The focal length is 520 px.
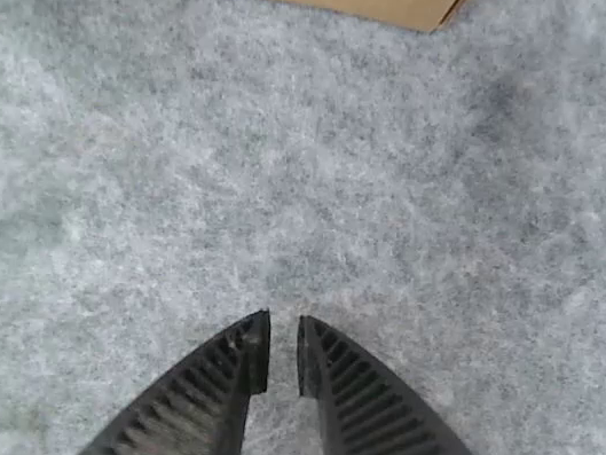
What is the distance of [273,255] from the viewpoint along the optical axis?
148 millimetres

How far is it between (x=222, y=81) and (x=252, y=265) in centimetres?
5.4

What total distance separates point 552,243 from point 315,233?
0.072 meters

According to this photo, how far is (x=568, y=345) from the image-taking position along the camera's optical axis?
0.493 ft

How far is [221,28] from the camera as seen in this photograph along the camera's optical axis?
156 mm

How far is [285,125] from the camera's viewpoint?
15.3cm

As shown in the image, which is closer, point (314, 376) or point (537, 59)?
point (314, 376)

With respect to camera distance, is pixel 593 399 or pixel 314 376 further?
pixel 593 399

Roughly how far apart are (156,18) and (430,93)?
84 mm

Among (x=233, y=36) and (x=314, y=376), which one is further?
(x=233, y=36)

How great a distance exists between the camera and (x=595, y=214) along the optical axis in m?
0.156

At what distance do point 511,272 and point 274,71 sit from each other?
0.092 meters

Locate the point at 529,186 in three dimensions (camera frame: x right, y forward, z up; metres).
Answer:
(0.069, 0.156, 0.013)

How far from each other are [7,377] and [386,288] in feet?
0.341

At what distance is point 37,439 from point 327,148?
0.363 ft

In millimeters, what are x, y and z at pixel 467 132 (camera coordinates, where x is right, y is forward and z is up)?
(50, 157, 29)

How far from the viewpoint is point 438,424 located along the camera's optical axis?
0.091 meters

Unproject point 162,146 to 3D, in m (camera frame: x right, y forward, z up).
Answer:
(-0.040, 0.149, 0.023)

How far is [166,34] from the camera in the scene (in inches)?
6.07

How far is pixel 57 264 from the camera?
0.466 ft

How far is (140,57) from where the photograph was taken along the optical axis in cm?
15.3
